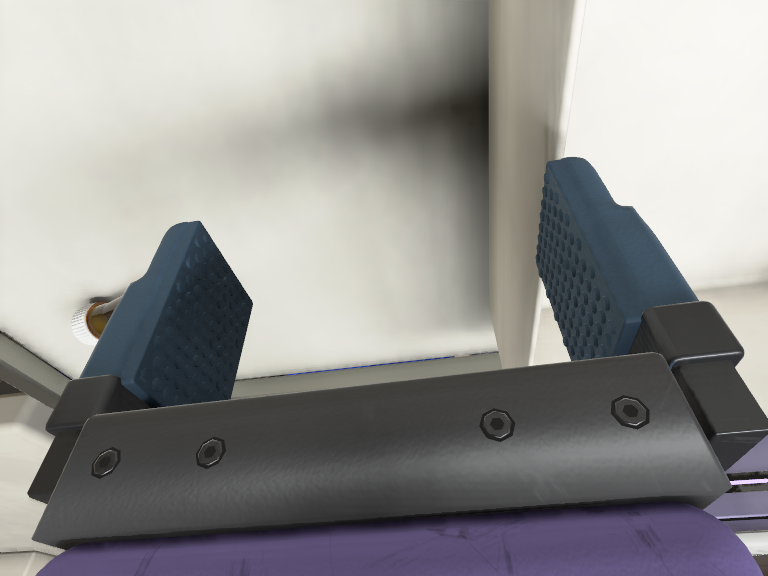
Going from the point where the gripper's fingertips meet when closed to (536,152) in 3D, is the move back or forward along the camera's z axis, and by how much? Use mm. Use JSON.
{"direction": "forward", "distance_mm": 18}

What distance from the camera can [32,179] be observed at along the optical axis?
0.895 ft

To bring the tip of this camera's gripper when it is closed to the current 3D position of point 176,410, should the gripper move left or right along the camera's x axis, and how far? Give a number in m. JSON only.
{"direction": "left", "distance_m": 0.033}

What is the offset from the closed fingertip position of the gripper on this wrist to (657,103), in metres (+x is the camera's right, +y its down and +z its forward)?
(0.152, -0.087, 0.107)

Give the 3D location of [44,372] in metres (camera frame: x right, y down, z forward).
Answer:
(-0.337, 0.084, 0.430)

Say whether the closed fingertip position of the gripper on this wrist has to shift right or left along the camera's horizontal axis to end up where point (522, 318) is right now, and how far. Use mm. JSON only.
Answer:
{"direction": "right", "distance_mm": 71}

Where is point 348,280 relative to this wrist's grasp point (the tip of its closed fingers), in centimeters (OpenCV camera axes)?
(-2.7, 0.8, 21.8)

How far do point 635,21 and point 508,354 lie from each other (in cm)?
19.3

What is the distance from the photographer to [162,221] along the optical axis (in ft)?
0.98

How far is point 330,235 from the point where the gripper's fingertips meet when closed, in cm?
18.6

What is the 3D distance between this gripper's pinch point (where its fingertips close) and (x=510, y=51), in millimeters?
100

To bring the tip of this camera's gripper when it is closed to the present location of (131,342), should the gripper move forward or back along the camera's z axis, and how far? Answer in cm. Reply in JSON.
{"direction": "back", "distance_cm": 3.6}

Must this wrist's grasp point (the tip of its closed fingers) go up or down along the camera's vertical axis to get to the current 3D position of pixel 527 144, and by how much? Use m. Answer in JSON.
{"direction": "up", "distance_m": 0.039}

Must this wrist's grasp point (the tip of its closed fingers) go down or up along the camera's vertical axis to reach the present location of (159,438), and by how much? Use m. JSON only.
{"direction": "down", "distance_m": 0.038}

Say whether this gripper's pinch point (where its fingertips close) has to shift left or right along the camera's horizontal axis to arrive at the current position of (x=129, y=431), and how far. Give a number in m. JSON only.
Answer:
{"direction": "left", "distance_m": 0.040}

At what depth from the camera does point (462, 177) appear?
276 mm

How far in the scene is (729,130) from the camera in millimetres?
250

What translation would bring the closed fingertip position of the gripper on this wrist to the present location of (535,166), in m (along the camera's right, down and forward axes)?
(0.055, -0.029, 0.022)

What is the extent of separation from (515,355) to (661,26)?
0.596 ft

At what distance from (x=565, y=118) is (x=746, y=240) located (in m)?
0.29
